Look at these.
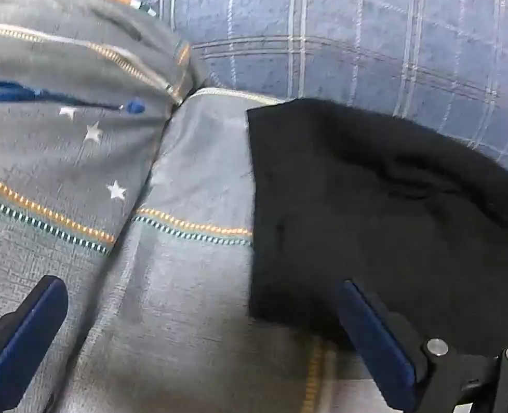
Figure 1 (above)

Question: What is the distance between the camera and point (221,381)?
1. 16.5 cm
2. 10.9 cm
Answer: 1

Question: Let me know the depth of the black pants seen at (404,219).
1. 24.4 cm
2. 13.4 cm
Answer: 1

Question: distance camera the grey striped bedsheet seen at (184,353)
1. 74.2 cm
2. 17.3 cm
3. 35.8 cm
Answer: 2

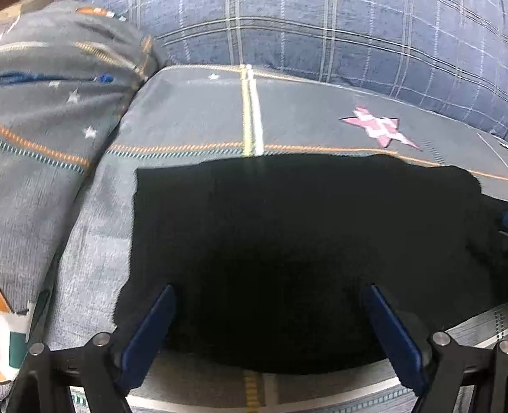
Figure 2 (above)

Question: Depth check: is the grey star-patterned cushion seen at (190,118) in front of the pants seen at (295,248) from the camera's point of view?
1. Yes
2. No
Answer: 2

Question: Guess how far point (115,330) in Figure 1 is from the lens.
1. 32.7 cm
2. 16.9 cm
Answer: 2

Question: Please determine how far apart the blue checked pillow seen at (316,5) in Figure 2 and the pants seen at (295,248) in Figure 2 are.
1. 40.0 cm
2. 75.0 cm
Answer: 1

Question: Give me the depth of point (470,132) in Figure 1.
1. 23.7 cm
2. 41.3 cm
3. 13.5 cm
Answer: 2

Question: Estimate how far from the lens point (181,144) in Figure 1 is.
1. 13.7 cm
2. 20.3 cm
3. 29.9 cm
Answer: 3

